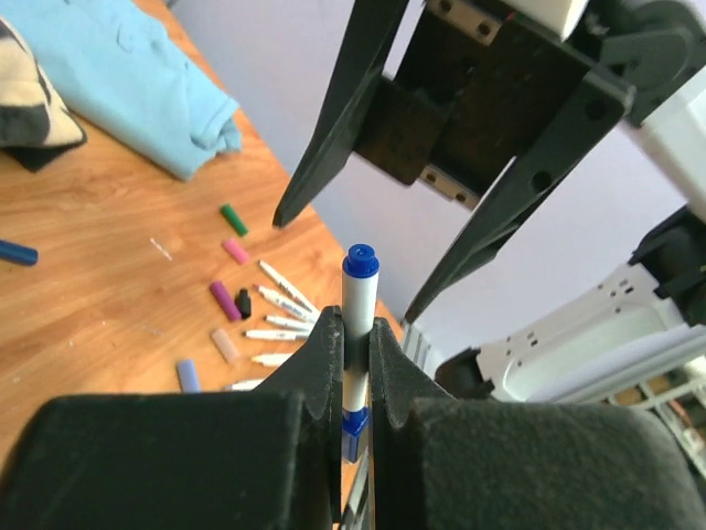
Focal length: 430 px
How far does the spot at pixel (502, 420) lie from the point of view of this shot?
1: 33 millimeters 2: 17 millimeters
1
Need the closer of the spot at pixel (14, 116) and the spot at pixel (231, 209) to the camera.
1: the spot at pixel (231, 209) 2: the spot at pixel (14, 116)
2
Give the depth of the spot at pixel (255, 232) relative to the camera.
1: 982 millimeters 2: 547 millimeters
2
Nearer to camera: the spot at pixel (499, 351), or the spot at pixel (659, 293)?
1: the spot at pixel (499, 351) 2: the spot at pixel (659, 293)
2
